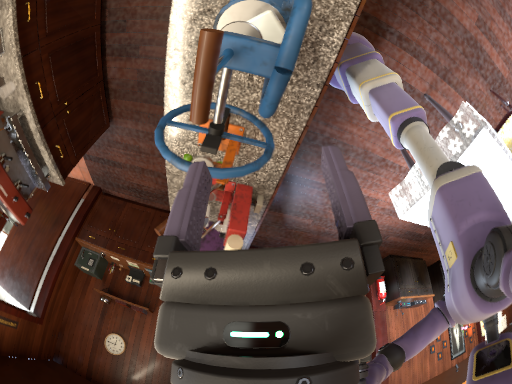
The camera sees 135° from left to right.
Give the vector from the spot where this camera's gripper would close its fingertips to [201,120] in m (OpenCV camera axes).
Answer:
(-0.057, -0.051, 0.066)

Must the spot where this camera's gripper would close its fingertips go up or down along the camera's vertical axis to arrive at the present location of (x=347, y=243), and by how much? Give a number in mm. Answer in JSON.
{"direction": "down", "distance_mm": 34}

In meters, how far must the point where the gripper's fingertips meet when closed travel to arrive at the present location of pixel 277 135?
0.736

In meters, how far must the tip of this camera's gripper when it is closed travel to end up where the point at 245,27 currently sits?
0.289

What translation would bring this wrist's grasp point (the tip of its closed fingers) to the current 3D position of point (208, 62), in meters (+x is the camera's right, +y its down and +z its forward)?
(-0.043, -0.088, 0.022)

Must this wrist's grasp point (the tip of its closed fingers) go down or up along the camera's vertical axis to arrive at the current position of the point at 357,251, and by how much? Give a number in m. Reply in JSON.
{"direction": "down", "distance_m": 0.037}

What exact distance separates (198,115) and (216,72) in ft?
0.149

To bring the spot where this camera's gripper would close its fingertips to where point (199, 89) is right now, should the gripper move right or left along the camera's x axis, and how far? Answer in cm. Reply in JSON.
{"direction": "left", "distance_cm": 5.4}

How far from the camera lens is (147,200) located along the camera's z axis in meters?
2.800

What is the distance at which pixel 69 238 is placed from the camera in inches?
81.57

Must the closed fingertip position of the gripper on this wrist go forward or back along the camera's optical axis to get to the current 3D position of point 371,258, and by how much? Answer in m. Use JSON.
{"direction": "back", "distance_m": 0.058}

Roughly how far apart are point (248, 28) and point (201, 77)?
0.677 ft

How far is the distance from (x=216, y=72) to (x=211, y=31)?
5.0cm

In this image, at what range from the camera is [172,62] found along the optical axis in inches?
24.64

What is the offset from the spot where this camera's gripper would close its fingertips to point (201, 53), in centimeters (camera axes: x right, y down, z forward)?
(-4.8, -9.3, 1.6)

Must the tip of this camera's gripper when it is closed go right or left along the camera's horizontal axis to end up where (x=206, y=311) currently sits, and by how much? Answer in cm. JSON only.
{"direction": "left", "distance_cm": 2.0}

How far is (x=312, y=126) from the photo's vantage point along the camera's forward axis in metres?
1.755

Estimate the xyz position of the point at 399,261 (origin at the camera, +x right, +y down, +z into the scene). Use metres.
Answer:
(2.664, 1.290, 3.275)

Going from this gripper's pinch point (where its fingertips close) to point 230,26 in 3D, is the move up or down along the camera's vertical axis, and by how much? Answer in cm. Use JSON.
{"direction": "up", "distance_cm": 25.0}

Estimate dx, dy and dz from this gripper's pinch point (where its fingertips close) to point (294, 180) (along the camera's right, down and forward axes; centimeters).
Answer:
(40.1, -10.4, 212.9)
